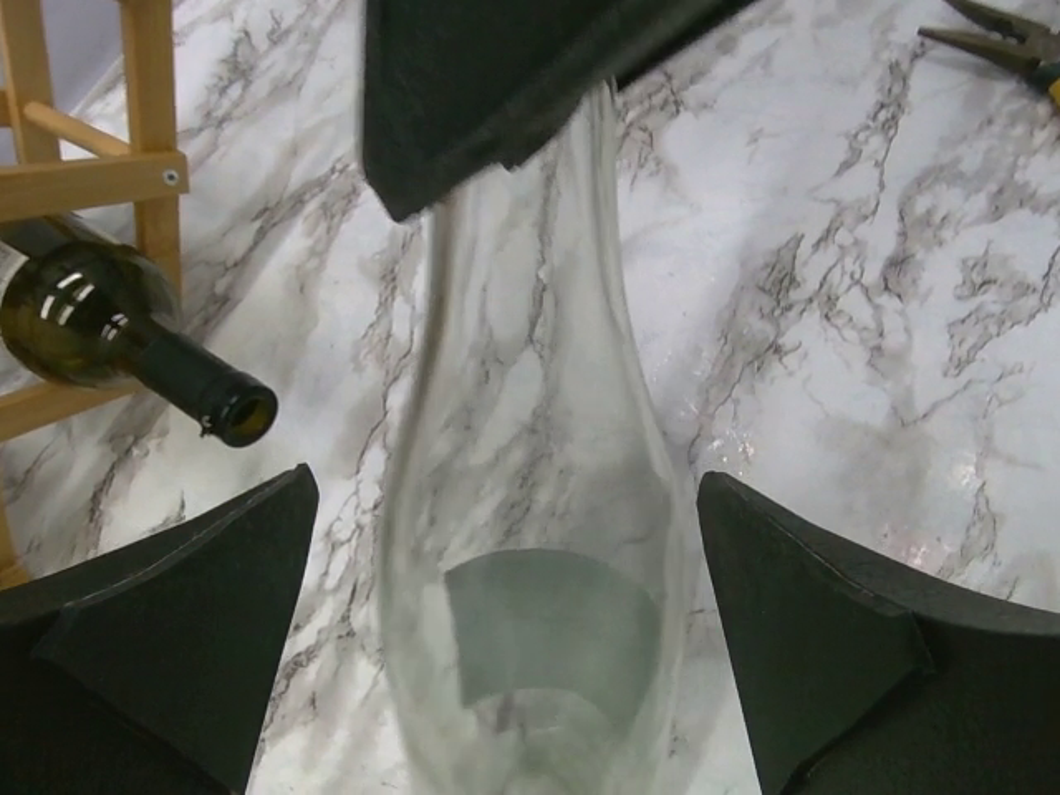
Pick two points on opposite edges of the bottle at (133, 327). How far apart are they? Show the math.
True span ≈ 5.9 cm
Endpoints: (102, 386), (163, 274)
Span in the image = √((163 - 102)² + (386 - 274)²) = 128 px
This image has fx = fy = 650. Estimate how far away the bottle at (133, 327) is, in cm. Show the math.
Distance = focal length × true span / span in the image = 650 × 5.9 / 128 = 30.0 cm
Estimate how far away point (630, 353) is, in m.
0.34
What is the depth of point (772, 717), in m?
0.11
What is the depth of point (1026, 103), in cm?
33.8
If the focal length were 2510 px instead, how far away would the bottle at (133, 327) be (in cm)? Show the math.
Distance = focal length × true span / span in the image = 2510 × 5.9 / 128 = 115.7 cm
